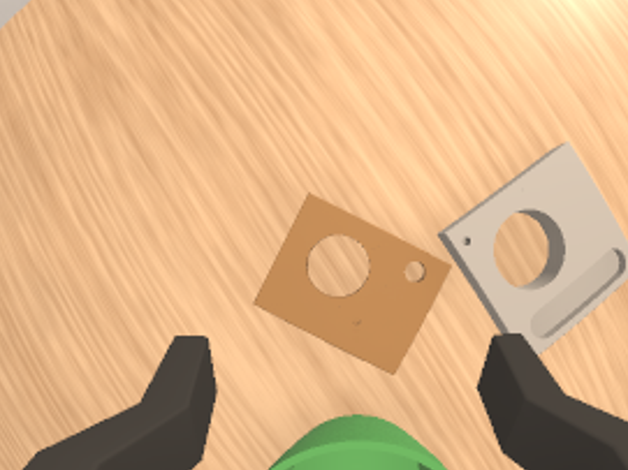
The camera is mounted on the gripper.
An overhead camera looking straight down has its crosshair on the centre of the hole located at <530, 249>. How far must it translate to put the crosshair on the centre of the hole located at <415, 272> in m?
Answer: 0.07 m
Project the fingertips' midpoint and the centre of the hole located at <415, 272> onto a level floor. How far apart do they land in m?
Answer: 0.04 m
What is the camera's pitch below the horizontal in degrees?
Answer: 85 degrees
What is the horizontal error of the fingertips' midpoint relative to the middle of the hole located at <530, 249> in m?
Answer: 0.11 m
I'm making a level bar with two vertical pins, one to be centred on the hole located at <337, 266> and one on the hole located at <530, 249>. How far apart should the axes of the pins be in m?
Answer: 0.11 m
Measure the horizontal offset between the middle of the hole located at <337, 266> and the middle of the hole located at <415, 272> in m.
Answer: 0.05 m
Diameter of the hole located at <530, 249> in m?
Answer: 0.05 m
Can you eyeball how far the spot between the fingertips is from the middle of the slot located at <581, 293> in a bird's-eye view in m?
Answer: 0.14 m
